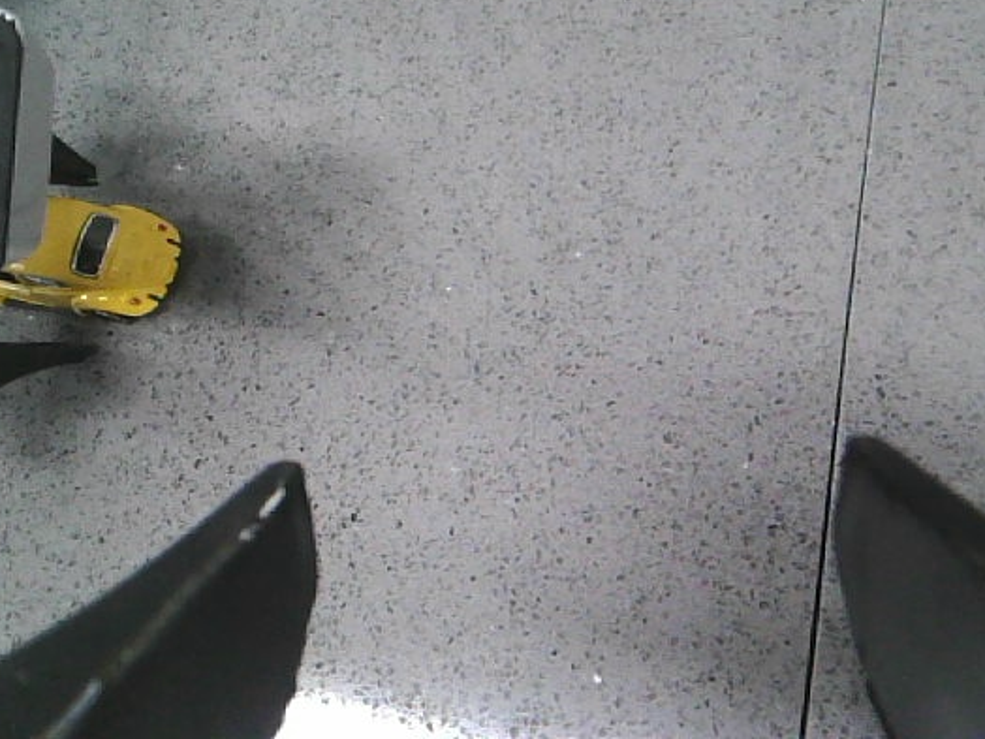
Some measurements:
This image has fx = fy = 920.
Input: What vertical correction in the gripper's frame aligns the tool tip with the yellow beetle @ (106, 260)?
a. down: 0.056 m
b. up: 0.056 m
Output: a. down: 0.056 m
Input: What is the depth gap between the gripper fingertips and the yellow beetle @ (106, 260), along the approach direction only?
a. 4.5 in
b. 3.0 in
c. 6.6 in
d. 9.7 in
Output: d. 9.7 in
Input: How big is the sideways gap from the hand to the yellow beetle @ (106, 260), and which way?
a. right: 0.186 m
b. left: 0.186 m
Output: b. left: 0.186 m
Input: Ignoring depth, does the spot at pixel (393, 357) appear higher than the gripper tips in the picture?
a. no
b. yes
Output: b. yes
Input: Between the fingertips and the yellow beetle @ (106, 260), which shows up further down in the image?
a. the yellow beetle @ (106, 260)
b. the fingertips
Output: b. the fingertips
